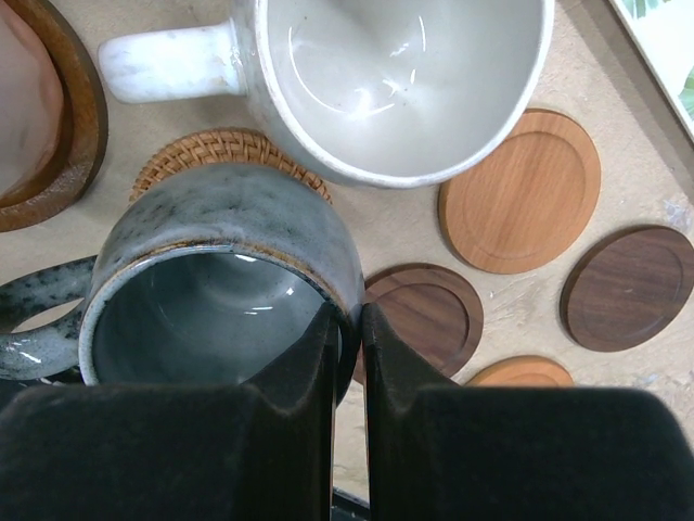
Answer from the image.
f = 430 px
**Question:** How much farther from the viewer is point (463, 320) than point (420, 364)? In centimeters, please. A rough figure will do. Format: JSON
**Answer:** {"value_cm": 16}

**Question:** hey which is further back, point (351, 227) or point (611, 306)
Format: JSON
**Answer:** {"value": "point (611, 306)"}

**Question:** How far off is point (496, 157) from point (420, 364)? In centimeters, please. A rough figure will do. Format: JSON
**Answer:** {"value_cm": 16}

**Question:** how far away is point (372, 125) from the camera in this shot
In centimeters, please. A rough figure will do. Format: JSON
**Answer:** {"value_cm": 19}

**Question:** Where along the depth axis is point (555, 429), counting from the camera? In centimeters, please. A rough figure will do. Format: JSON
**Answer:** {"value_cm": 3}

